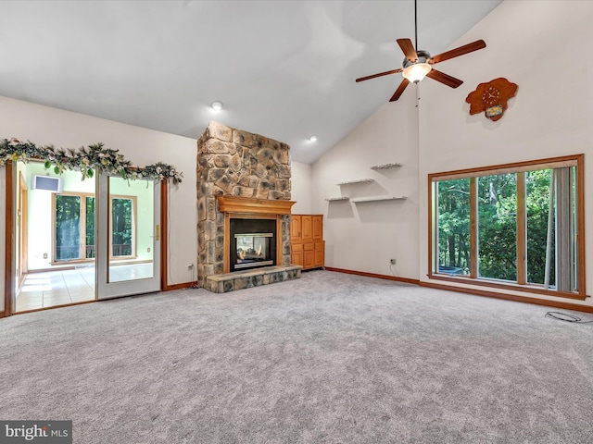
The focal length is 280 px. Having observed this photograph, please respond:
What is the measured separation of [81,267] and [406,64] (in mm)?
8759

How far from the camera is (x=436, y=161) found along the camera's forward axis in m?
5.05

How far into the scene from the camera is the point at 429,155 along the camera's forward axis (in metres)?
5.14

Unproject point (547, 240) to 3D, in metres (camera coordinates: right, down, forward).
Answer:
(3.66, 0.26, 4.11)

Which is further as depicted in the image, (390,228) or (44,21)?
(390,228)

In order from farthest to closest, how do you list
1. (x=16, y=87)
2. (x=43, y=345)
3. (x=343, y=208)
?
(x=343, y=208)
(x=16, y=87)
(x=43, y=345)

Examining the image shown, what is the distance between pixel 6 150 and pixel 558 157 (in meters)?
7.21

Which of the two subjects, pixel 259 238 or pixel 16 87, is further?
pixel 259 238

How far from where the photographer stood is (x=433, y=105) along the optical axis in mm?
5070

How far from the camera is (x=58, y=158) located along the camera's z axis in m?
3.86

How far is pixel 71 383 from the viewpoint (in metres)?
2.04

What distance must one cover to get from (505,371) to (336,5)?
4.35 m

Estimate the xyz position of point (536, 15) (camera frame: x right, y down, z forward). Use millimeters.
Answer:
(3472, -2991, 4066)

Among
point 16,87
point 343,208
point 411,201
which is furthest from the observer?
point 343,208

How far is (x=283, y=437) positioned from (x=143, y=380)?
1.20 m

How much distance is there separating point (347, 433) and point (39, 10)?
4.41m

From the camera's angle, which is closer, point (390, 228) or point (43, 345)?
point (43, 345)

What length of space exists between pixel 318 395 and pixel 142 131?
4713 mm

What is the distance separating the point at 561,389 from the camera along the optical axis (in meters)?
1.95

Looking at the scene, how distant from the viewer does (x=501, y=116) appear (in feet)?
14.2

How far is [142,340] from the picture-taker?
2.79 meters

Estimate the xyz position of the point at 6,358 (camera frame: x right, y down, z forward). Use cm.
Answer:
(-251, 118, 244)

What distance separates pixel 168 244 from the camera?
16.2ft
